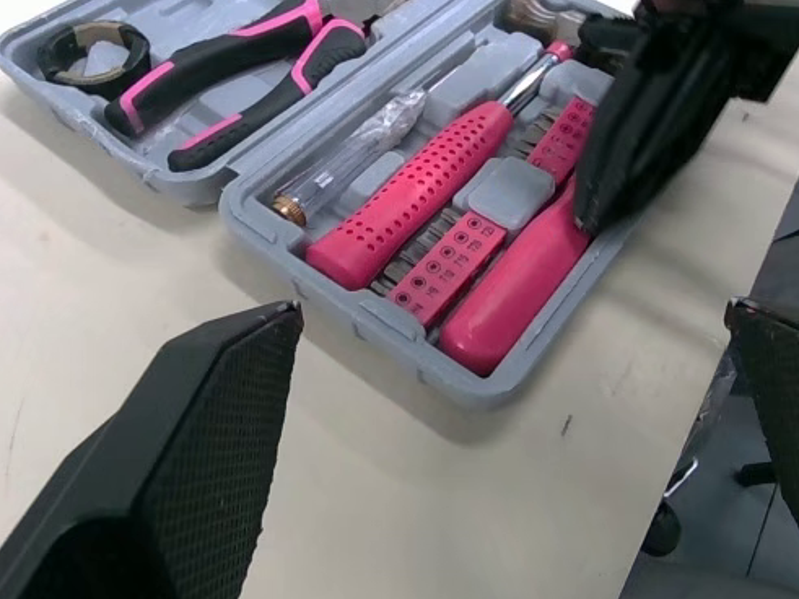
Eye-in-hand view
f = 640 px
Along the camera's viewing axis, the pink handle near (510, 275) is 8.0 inches out.
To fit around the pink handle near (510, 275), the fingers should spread 0.8 inches.
